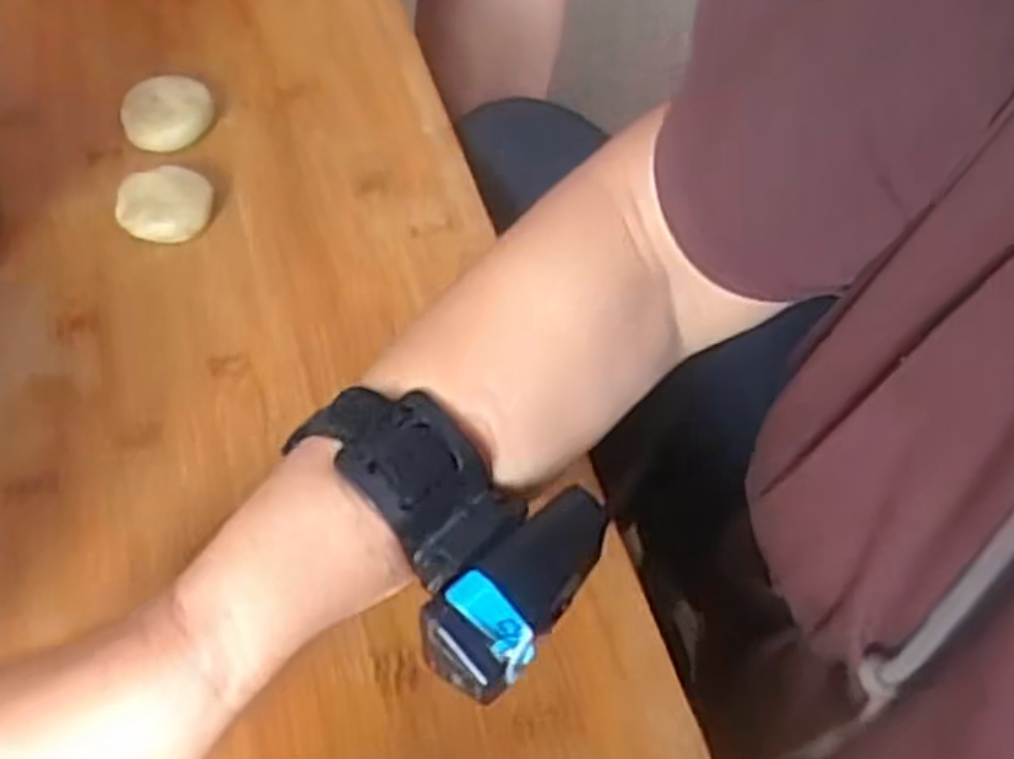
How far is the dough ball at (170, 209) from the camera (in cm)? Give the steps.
Endpoints: (115, 204), (213, 204)
Real size ≈ 4.9 cm
Size in the image = 213 − 115 = 98 px
Focal length ≈ 1030 px
Distance = focal length × real size ÷ size in the image = 1030 × 4.9 ÷ 98 = 51.5 cm
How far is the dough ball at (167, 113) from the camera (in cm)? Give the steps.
Endpoints: (119, 113), (215, 113)
Real size ≈ 5.1 cm
Size in the image = 215 − 119 = 96 px
Distance = focal length × real size ÷ size in the image = 1030 × 5.1 ÷ 96 = 54.7 cm
